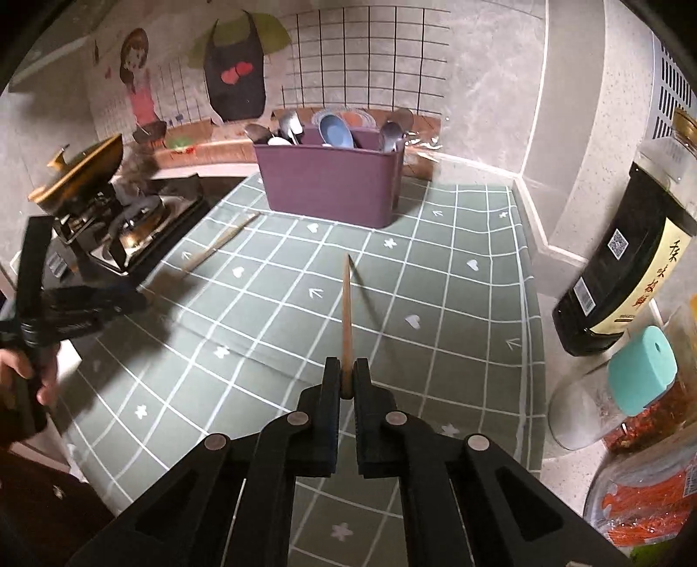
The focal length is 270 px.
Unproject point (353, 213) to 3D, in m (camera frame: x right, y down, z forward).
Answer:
(0.007, -0.104, 0.326)

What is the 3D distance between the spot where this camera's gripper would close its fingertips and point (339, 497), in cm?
10.2

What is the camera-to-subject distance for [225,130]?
470 mm

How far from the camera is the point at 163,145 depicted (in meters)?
0.546

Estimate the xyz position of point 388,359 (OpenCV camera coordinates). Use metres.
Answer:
(0.034, 0.052, 0.217)

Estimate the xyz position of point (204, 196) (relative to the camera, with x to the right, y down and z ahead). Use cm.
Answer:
(-26.0, -18.2, 41.3)

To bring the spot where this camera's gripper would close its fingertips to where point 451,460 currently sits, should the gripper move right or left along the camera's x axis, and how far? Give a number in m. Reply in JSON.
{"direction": "right", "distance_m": 0.028}

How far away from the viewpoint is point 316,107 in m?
0.387

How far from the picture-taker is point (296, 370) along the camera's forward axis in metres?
0.210

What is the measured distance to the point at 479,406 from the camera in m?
0.180

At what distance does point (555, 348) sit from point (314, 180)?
1.097 feet

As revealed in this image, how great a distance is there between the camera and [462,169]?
1.236 feet

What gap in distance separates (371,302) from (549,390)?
196 mm

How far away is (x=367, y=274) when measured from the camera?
0.922 feet

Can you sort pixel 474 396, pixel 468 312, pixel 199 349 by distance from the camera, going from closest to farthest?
1. pixel 474 396
2. pixel 199 349
3. pixel 468 312

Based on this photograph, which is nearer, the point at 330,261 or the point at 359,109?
the point at 330,261

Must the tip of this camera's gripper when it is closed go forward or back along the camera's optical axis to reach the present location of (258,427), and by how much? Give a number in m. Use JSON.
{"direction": "forward", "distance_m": 0.050}

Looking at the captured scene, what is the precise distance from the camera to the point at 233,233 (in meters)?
0.332

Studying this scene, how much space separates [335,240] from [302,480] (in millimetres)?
254

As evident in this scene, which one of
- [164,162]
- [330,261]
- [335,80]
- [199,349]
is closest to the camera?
[199,349]

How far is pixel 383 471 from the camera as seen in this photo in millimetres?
65

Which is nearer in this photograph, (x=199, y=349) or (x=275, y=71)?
(x=199, y=349)

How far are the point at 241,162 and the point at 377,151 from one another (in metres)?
0.398

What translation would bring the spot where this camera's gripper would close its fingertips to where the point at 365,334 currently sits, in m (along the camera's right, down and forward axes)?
(0.014, -0.003, 0.105)

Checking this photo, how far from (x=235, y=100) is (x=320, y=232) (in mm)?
389

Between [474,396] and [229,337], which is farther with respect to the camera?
[229,337]

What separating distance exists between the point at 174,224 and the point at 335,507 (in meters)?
0.431
